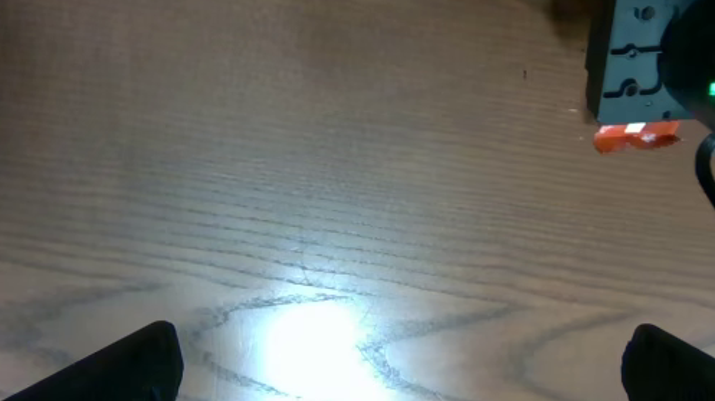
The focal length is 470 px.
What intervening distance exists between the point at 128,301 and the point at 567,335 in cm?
27.2

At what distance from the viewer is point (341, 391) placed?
0.301 meters

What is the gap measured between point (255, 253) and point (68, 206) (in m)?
0.102

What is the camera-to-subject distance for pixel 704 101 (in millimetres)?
149

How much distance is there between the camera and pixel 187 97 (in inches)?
10.09

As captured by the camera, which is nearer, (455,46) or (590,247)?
(455,46)

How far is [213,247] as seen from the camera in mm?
276

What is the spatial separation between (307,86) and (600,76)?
148mm

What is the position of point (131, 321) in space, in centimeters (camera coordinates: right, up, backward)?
(-13.0, -7.0, -28.3)

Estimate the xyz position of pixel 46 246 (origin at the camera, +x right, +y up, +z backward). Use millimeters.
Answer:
(-169, -25, -271)

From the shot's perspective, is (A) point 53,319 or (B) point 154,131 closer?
(B) point 154,131

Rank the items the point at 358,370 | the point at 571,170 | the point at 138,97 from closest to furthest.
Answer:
the point at 138,97, the point at 571,170, the point at 358,370

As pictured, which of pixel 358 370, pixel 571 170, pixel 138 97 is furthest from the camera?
pixel 358 370

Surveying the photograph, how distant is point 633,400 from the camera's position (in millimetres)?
89

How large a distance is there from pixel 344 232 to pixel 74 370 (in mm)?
204

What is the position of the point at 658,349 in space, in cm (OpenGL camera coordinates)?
(5.5, -2.7, -8.0)

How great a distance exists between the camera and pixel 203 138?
0.262 meters

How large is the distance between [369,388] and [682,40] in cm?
25.4

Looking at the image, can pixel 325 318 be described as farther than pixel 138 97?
Yes

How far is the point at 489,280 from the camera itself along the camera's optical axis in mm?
289

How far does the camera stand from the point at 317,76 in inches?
10.12

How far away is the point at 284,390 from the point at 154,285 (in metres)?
0.101

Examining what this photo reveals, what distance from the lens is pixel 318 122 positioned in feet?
0.861
